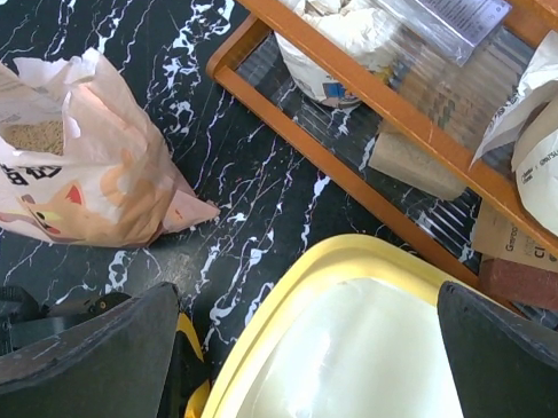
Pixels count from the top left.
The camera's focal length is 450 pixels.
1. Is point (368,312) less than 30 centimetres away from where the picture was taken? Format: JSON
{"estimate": false}
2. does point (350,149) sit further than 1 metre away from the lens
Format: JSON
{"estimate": false}
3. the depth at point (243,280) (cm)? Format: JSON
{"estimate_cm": 50.7}
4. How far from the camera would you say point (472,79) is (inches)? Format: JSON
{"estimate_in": 14.4}
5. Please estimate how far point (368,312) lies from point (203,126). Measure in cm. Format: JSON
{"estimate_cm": 28.8}
